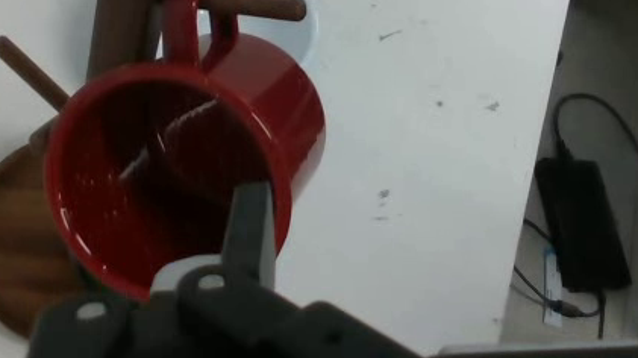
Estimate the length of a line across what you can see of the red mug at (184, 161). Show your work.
Real size ~ 12.2 cm
Edge pixels: (91, 273), (279, 49)
Apparent size = sqrt((279 - 91)**2 + (273 - 49)**2) = 292 px
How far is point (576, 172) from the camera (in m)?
1.403
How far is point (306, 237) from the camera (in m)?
0.624
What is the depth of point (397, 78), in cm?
72.1
